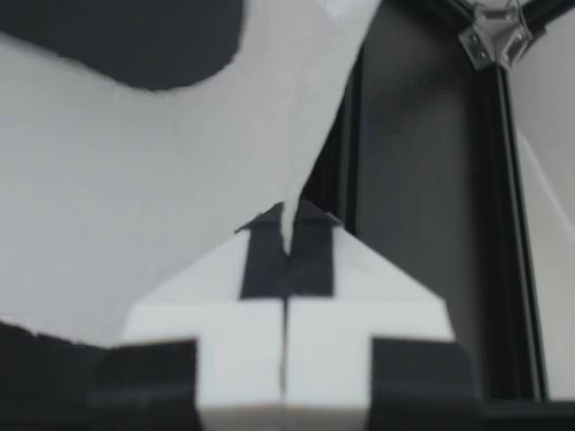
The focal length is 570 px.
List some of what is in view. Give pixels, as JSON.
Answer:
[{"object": "sheet", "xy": [136, 198]}]

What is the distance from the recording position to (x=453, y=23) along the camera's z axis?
0.494 metres

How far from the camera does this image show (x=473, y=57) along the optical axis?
19.66 inches
